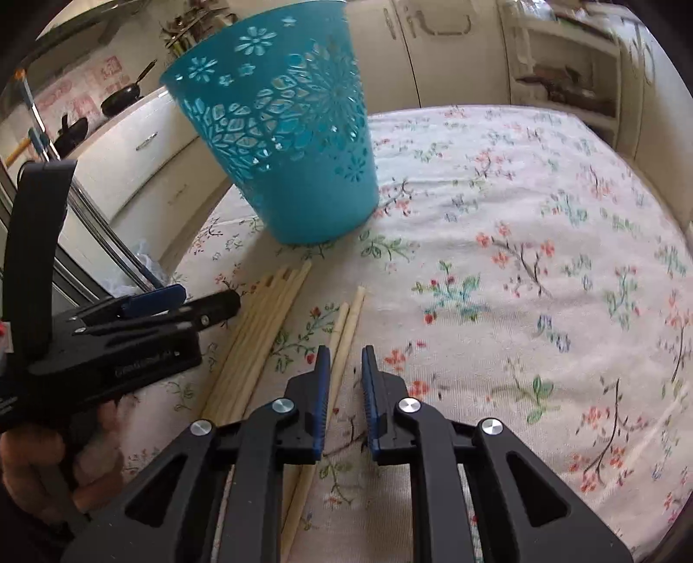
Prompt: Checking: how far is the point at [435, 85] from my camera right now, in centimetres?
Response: About 73.6cm

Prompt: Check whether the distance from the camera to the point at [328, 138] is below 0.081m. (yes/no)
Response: No

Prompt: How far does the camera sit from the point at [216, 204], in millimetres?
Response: About 1330mm

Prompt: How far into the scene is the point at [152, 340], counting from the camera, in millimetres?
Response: About 83mm

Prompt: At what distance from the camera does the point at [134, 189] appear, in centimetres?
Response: About 81.3cm

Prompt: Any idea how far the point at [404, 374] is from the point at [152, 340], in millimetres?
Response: About 111mm

